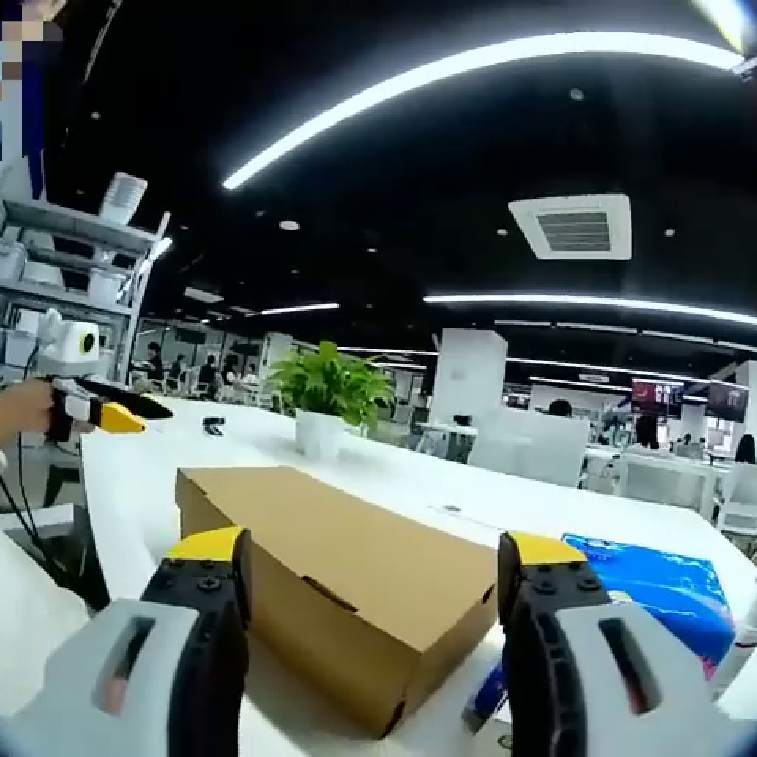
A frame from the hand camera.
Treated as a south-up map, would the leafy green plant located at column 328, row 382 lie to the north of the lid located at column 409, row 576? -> No.
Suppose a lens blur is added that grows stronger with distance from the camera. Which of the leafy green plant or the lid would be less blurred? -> The lid.
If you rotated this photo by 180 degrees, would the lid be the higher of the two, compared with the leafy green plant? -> Yes.
